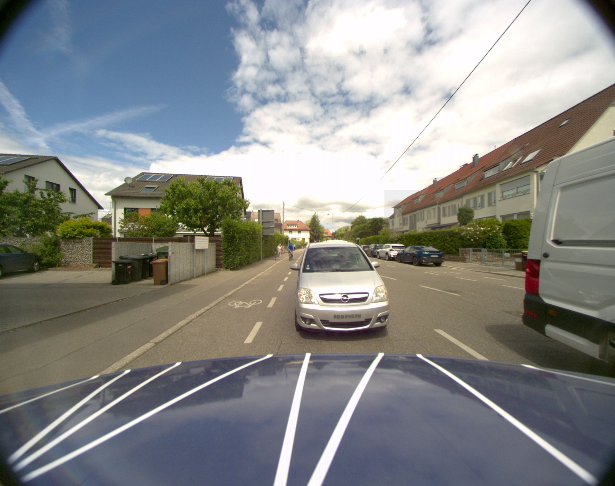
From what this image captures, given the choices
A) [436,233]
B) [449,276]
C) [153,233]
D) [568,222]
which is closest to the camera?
[568,222]

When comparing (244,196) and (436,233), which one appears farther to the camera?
(244,196)

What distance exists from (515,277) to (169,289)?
31.0 feet

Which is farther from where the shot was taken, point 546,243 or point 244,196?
point 244,196

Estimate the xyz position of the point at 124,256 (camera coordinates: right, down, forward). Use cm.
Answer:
(-775, 47, 908)

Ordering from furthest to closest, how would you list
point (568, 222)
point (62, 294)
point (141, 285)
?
point (141, 285), point (62, 294), point (568, 222)

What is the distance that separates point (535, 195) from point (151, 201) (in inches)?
1133

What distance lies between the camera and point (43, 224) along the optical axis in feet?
52.0

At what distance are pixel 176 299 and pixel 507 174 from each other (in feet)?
94.7

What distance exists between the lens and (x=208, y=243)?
10.8 meters

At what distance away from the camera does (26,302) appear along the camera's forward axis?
630 cm

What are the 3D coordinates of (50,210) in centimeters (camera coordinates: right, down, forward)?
(-2081, -284, 1743)

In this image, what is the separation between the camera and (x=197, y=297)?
22.9 ft

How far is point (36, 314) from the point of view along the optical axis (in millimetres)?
5193

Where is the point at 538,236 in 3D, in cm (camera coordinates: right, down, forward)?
(278, -10, 262)

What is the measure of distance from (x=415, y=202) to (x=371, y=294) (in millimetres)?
45110

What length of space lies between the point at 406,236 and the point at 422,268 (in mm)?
11111

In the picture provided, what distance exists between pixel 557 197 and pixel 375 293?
246 cm

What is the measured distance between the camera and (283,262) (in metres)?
19.7

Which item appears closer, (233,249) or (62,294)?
(62,294)

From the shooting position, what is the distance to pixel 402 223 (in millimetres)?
48419

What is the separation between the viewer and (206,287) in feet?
28.0

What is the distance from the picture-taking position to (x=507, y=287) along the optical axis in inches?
117
